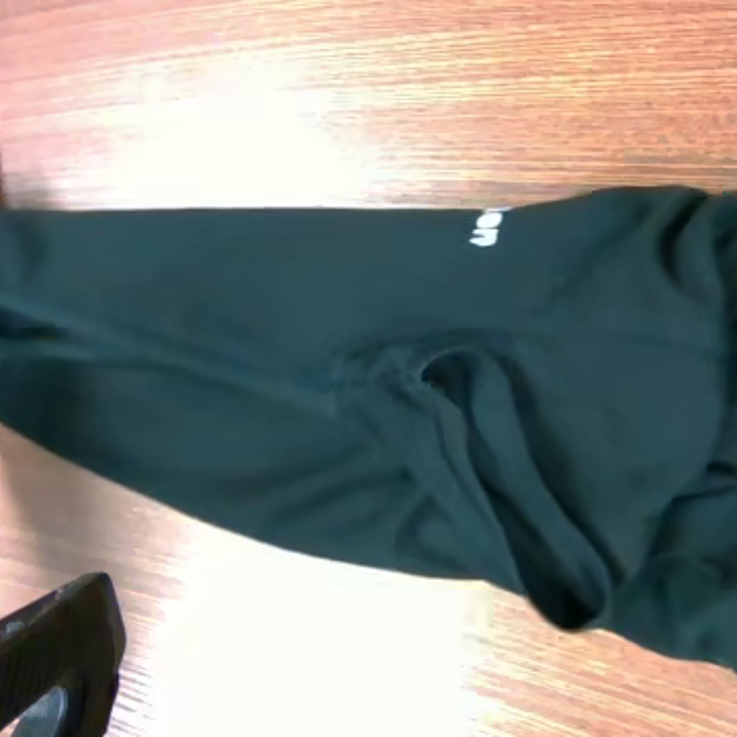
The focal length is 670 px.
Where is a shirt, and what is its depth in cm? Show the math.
Location: (420, 412)
Edge pixels: (425, 574), (533, 204)
Size in the image = sqrt((533 - 425)^2 + (574 - 204)^2) = 385 px
True size: about 18.6 cm
Distance from the camera = focal length * true size / size in the image = 670 * 18.6 / 385 = 32.4 cm
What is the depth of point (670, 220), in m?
0.288
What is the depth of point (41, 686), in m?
0.075
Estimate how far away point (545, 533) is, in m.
0.294
